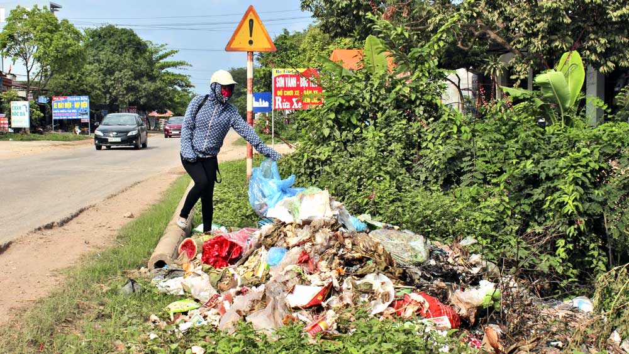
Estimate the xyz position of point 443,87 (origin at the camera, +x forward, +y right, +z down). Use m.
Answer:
(8.22, 1.75, -1.22)

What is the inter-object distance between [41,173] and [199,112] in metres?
8.90

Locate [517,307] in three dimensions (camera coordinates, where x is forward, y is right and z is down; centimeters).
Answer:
(445, 150, 96)

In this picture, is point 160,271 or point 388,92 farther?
point 388,92

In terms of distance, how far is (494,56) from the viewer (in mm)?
22625

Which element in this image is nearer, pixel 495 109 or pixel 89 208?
pixel 495 109

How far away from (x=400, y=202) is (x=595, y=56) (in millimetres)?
10627

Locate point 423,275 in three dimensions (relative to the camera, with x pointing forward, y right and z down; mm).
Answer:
(5312, 952, 861)

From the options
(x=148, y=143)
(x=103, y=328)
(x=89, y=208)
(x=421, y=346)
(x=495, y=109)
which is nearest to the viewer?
(x=421, y=346)

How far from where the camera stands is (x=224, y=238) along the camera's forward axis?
19.1ft

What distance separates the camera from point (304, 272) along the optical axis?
490cm

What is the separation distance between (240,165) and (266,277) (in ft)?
33.5

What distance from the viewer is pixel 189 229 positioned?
708cm

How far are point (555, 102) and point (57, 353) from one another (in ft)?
20.7

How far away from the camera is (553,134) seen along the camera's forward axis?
6.29m

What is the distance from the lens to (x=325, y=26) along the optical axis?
20.3 meters

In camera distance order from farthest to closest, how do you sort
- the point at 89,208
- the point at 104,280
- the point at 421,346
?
1. the point at 89,208
2. the point at 104,280
3. the point at 421,346

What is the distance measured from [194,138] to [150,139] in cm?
3437

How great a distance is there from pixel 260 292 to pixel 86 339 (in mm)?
1224

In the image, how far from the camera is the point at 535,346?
13.7 feet

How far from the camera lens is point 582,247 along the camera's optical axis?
19.5 ft

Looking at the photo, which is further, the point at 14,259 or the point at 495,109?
the point at 495,109

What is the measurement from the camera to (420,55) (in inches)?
326
